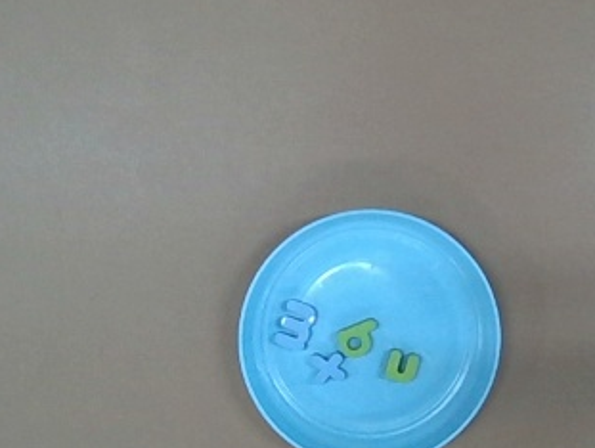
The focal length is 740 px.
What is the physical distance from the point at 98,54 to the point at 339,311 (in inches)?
10.68

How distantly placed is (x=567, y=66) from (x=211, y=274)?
1.074 feet

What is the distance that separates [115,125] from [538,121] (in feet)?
1.09

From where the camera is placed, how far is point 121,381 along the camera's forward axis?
603 mm

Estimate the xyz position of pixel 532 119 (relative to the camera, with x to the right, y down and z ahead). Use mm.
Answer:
(188, -83, 574)

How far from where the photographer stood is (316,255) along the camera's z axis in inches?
22.85

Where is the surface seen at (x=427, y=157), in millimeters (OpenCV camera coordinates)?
(104, -52, 581)

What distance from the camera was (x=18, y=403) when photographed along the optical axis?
609mm

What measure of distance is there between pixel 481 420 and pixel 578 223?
17.8 cm

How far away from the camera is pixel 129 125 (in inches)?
23.48

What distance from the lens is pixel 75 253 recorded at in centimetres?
60.2

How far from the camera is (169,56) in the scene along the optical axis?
23.33 inches

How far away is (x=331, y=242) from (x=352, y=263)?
24mm

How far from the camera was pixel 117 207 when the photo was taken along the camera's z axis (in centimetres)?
59.9

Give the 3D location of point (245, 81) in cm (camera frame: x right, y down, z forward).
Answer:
(-3.8, -11.1, 58.9)

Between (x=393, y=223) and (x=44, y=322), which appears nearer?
(x=393, y=223)

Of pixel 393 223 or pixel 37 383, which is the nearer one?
pixel 393 223

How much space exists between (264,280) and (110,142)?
0.16 m

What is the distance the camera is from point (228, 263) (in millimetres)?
594

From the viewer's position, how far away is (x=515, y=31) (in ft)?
1.88
